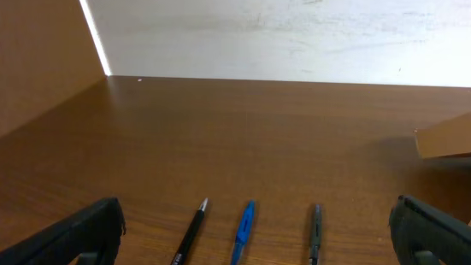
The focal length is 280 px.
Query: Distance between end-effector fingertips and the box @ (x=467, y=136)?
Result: The gap is 10.9 in.
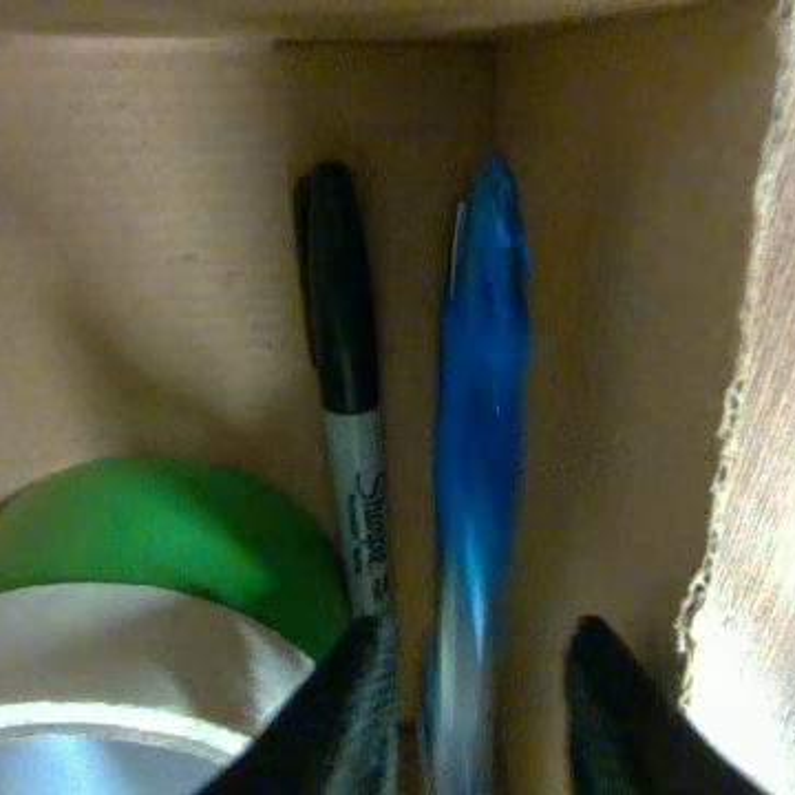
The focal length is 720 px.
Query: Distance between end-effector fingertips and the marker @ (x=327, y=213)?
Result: The gap is 3.6 in.
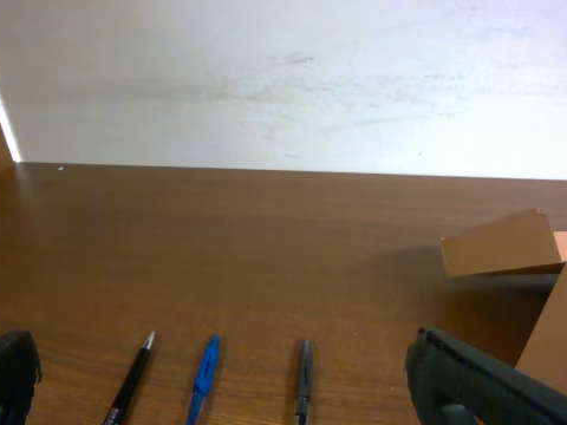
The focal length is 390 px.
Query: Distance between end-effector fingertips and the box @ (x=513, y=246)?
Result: The gap is 10.9 in.
